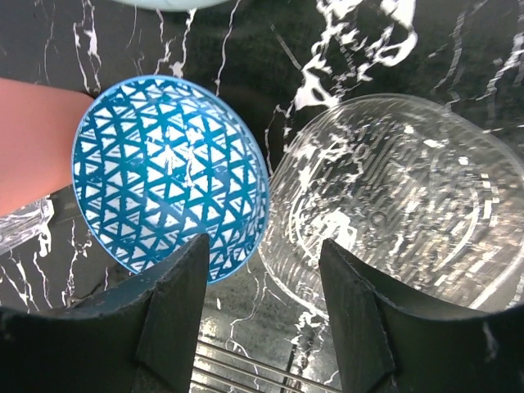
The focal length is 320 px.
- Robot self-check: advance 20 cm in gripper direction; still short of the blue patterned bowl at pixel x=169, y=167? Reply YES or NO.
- NO
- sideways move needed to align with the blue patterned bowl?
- left 6.2 cm
